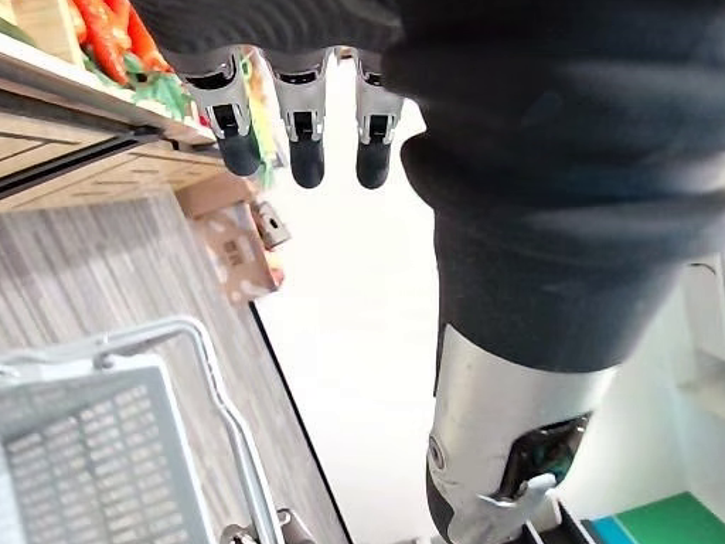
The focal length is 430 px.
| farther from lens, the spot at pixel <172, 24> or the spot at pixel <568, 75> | the spot at pixel <172, 24> |
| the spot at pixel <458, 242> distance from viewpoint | 79 mm |
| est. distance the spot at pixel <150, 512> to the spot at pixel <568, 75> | 530 mm |
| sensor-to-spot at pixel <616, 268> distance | 69 mm |
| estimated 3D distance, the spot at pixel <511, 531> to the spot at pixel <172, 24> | 163 mm |
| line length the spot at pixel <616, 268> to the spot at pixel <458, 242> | 25 mm |
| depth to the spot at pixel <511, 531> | 135 mm |
